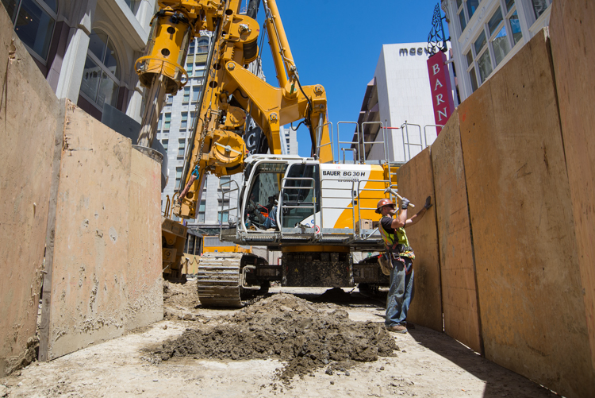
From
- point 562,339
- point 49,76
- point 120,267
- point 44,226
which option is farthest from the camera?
point 49,76

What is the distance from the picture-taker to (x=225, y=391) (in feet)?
7.98

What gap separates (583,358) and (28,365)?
400 centimetres

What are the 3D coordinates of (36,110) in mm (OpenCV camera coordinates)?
(-2181, -737, 2955)

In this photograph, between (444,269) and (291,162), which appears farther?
(291,162)

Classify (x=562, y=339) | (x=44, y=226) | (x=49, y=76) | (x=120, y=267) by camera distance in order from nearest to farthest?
(x=562, y=339) < (x=44, y=226) < (x=120, y=267) < (x=49, y=76)

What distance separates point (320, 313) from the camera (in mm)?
5496

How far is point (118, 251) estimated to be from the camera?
160 inches

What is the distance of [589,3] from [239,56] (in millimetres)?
8068

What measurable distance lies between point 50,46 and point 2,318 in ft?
33.5

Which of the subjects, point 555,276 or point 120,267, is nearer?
point 555,276

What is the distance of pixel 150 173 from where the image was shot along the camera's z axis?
16.6ft

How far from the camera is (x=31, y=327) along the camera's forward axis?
9.72 feet

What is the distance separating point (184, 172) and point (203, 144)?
2.53 ft

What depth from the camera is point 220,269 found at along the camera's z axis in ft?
21.1

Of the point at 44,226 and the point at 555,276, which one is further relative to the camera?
the point at 44,226

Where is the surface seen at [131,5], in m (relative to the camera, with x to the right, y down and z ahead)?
(-6.27, -7.27, 13.32)

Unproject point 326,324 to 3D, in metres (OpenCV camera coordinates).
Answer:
(0.33, 1.43, 4.02)

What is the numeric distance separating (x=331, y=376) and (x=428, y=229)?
2715 millimetres

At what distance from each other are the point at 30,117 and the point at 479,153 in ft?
12.6

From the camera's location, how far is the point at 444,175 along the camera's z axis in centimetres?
417

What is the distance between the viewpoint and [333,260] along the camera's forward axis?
785cm

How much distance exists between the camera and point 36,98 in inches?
115
